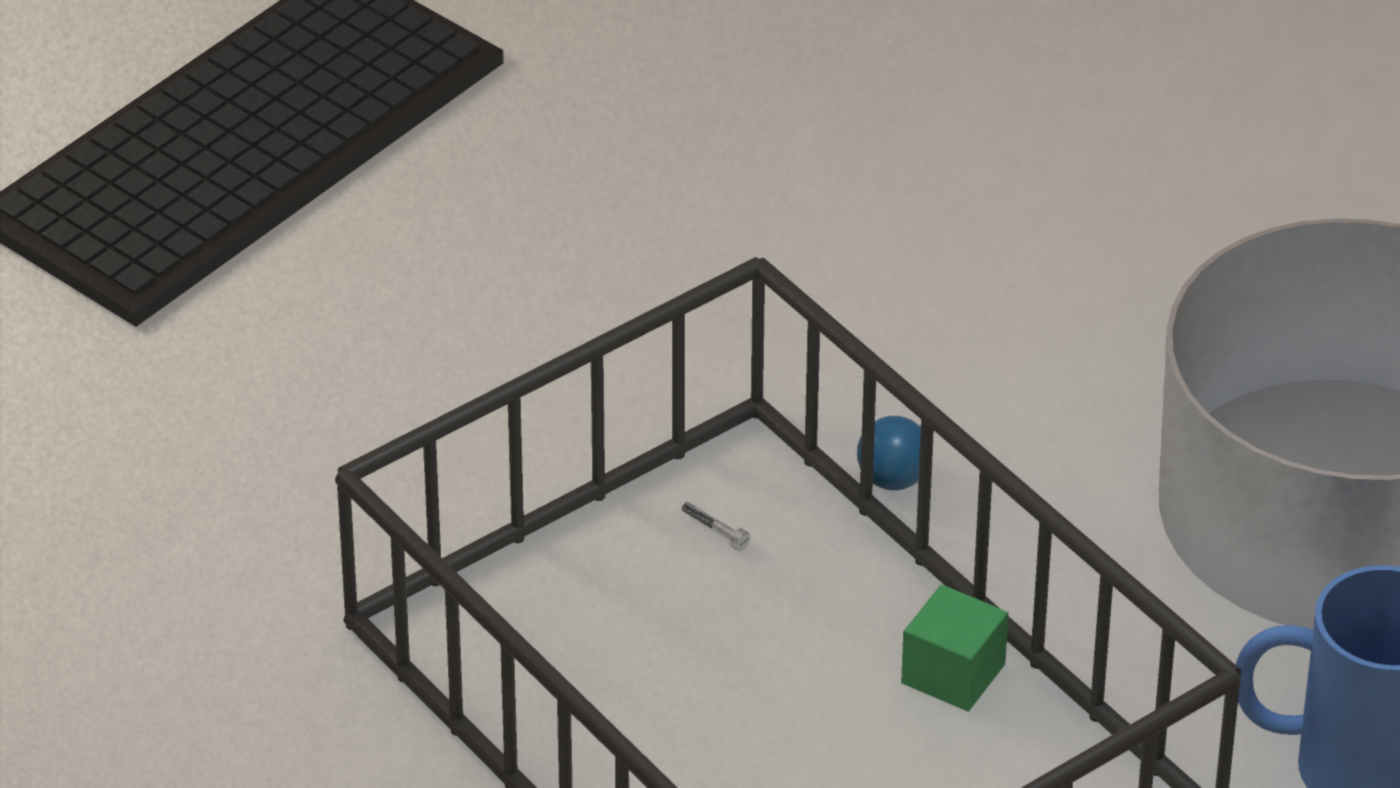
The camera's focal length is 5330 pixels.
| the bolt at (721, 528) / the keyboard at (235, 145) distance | 0.41 metres |
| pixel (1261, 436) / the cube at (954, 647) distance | 0.26 metres |
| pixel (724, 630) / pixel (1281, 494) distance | 0.30 metres |
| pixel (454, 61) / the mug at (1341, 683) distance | 0.73 metres |
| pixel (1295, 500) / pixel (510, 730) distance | 0.42 metres |
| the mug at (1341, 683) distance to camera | 2.61 metres |
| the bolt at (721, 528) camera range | 2.80 metres |
